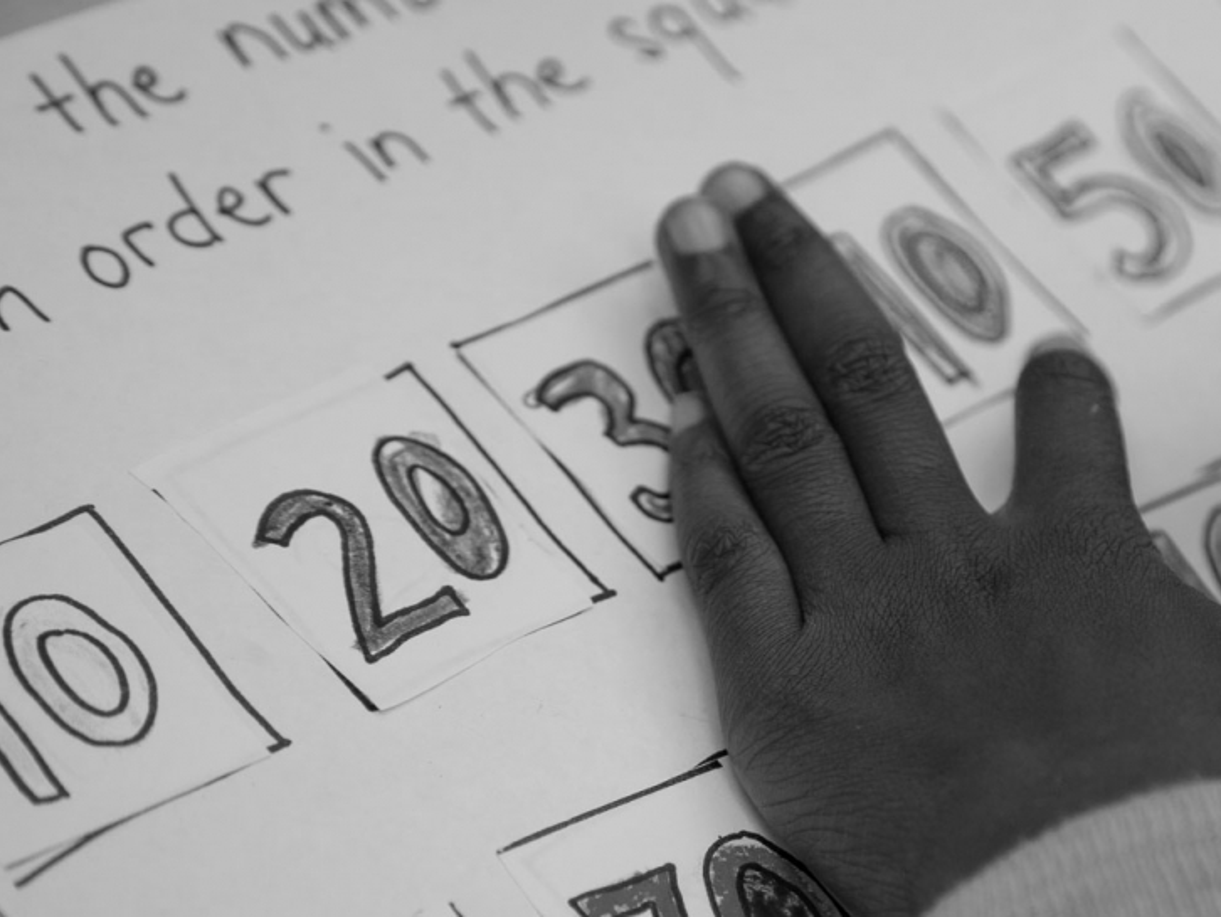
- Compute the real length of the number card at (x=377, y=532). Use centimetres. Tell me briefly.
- From one end to the other, the number card at (x=377, y=532) is roughly 5.4 centimeters.
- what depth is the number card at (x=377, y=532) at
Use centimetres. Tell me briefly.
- Seen from the camera, the number card at (x=377, y=532) lies at a depth of 29.3 centimeters.
